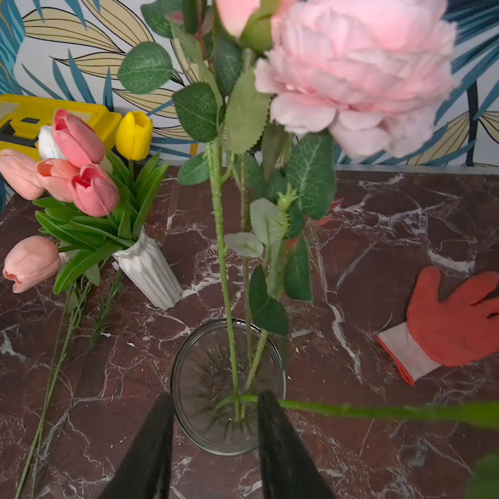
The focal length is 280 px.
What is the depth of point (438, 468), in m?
0.345
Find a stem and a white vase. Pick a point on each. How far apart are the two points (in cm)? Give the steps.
Stem: at (213, 148), depth ≈ 19.1 cm
White vase: at (141, 260), depth ≈ 38.4 cm
Offset in the image plane ≈ 12.8 cm
Depth offset = 38.4 - 19.1 = 19.3 cm
Total distance = √(offset in the image plane² + depth offset²) = √(12.8² + 19.3²) = 23.2 cm
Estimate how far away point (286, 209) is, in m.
0.144
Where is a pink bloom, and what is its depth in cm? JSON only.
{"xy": [354, 68], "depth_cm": 9.2}
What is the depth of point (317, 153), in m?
0.125
